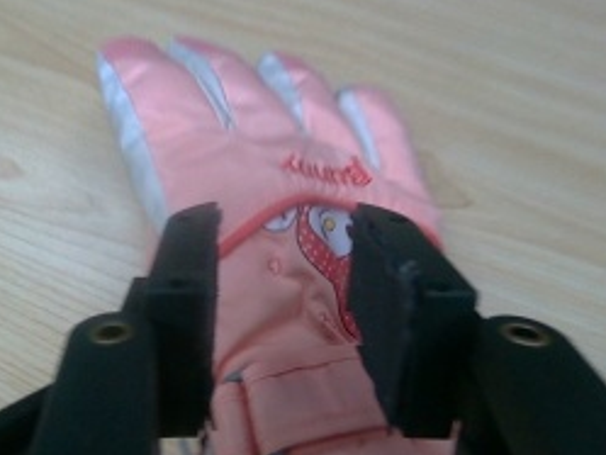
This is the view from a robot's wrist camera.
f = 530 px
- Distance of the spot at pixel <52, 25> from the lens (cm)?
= 23.0
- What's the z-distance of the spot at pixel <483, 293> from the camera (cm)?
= 19.3
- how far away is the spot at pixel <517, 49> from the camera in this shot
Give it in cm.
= 25.6
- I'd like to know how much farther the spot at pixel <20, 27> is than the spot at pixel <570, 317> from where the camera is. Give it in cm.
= 3.5
